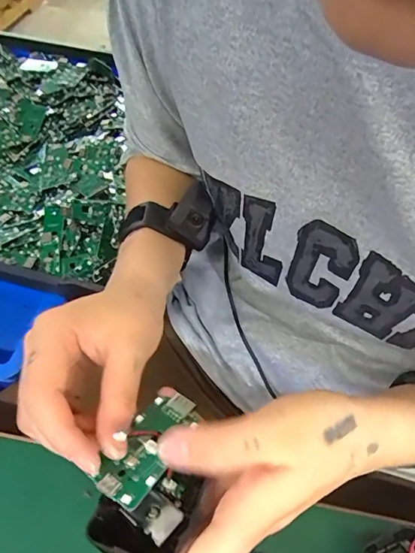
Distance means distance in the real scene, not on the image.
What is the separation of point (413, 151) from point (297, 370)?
0.225 meters

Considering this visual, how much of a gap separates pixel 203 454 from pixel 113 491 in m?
0.048

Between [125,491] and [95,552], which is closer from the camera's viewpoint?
[125,491]

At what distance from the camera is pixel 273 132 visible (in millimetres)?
239

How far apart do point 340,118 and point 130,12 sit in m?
0.158

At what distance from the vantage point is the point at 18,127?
25.24 inches

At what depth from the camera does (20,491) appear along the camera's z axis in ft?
0.909

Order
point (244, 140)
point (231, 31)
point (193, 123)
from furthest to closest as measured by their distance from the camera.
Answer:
1. point (193, 123)
2. point (244, 140)
3. point (231, 31)

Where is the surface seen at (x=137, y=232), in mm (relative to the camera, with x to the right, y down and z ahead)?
(-56, -35, 334)

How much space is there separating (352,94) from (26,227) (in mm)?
433

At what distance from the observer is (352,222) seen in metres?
0.246

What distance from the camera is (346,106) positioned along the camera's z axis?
7.79 inches

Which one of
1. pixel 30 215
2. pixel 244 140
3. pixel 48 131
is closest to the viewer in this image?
pixel 244 140

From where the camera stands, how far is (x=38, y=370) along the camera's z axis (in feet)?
0.674

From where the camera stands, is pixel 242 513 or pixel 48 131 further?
pixel 48 131

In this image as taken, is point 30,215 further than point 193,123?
Yes

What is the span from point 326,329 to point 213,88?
19.9 cm

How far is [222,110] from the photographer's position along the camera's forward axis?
247mm

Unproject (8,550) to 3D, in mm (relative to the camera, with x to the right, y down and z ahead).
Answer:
(-122, 168, 256)

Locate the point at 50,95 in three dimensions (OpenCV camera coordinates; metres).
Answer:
(-0.246, -0.283, 0.654)

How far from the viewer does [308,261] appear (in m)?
0.283

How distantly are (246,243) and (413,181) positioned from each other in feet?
0.422

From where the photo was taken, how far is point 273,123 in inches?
9.32
